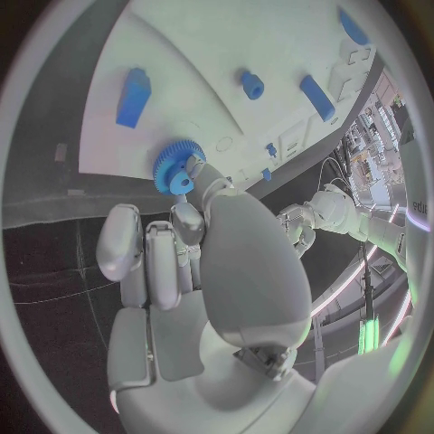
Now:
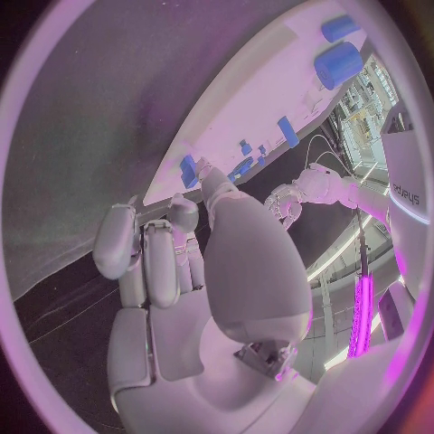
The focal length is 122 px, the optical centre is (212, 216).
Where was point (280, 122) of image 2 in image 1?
[307, 80]
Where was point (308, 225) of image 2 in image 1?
[306, 265]
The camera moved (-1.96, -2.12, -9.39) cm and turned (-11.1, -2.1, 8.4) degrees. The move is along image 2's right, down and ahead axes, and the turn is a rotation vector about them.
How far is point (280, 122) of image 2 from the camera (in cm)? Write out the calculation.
Match in image 1: (307, 80)
Lens distortion: too large to triangulate
Depth by eye ~ 13.5 cm
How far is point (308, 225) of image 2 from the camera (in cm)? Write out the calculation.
Match in image 1: (306, 265)
Lens distortion: too large to triangulate
Depth by eye ~ 106.5 cm
